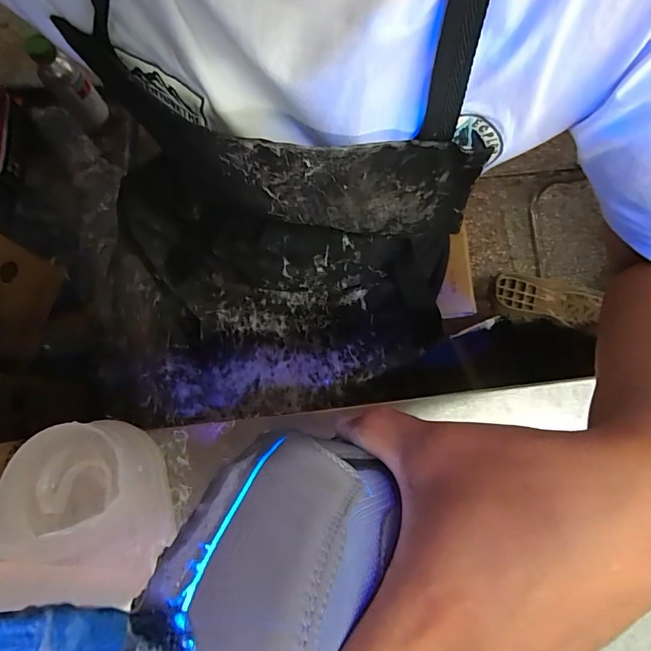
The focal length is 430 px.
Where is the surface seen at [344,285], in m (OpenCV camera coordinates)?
(0.021, -0.045, 0.470)

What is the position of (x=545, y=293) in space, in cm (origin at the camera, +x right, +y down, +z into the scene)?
(40.3, -5.8, 78.2)

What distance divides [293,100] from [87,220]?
1.03 meters

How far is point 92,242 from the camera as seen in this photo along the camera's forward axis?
1046mm

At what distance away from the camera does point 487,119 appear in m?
0.24

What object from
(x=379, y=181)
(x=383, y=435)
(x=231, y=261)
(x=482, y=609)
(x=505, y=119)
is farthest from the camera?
(x=231, y=261)

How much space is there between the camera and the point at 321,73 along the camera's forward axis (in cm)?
21.3

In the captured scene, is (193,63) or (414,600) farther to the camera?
(193,63)

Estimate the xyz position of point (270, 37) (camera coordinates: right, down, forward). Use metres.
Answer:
(-0.027, -0.141, 0.208)

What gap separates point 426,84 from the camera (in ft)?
0.74

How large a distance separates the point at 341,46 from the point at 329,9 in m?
0.01

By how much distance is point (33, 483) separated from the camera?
0.31 m

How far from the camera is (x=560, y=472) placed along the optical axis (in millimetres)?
143

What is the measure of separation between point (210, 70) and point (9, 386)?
27.91 inches

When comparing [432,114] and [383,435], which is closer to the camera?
[383,435]

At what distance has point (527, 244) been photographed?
1.21 meters

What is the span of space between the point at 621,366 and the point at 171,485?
1.097 ft

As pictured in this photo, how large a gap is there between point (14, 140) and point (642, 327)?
1349 millimetres

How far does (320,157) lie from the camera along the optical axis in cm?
24.5

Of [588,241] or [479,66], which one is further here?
[588,241]

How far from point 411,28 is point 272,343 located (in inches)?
13.64

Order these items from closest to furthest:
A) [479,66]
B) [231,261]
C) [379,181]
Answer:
1. [479,66]
2. [379,181]
3. [231,261]

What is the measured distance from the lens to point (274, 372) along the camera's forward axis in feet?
1.62
